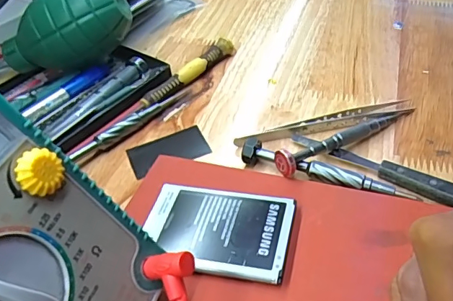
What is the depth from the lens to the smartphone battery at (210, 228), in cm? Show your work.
Opposite edges: (145, 220), (289, 243)
True size parallel to the image plane ≈ 7.9 cm
Size in the image = sqrt((289 - 145)^2 + (243 - 220)^2) = 146 px
Focal length ≈ 460 px
Distance = focal length * true size / size in the image = 460 * 7.9 / 146 = 24.9 cm
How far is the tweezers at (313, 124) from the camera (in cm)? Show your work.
Opposite edges: (233, 142), (405, 102)
True size parallel to the image plane ≈ 12.4 cm
Size in the image = sqrt((405 - 233)^2 + (142 - 102)^2) = 177 px
Distance = focal length * true size / size in the image = 460 * 12.4 / 177 = 32.2 cm
